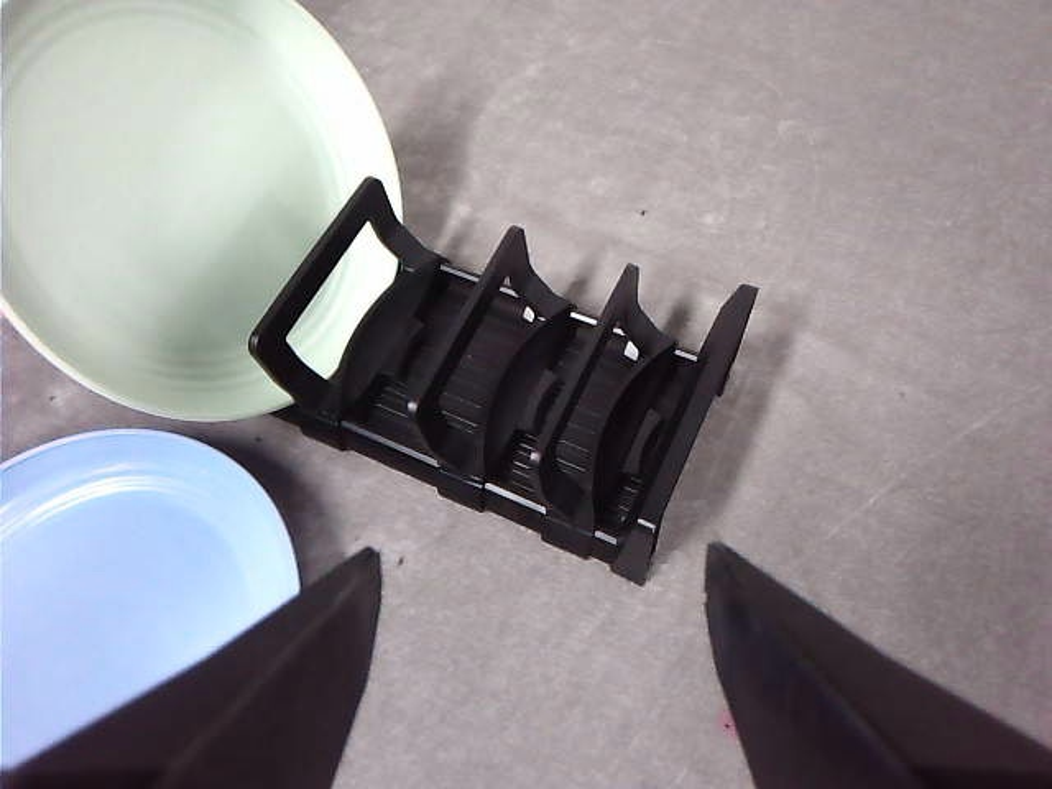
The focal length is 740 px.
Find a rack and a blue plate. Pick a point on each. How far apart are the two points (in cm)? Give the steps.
Rack: at (600, 418), depth ≈ 35.4 cm
Blue plate: at (143, 546), depth ≈ 35.6 cm
Difference across the image ≈ 22.7 cm
Depth difference = 35.6 − 35.4 = 0.2 cm
Straight-line distance = √(difference across the image² + depth difference²) = √(22.7² + 0.2²) = 22.7 cm
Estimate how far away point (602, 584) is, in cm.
33.6
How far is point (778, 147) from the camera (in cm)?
45.1
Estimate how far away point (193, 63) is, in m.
0.33
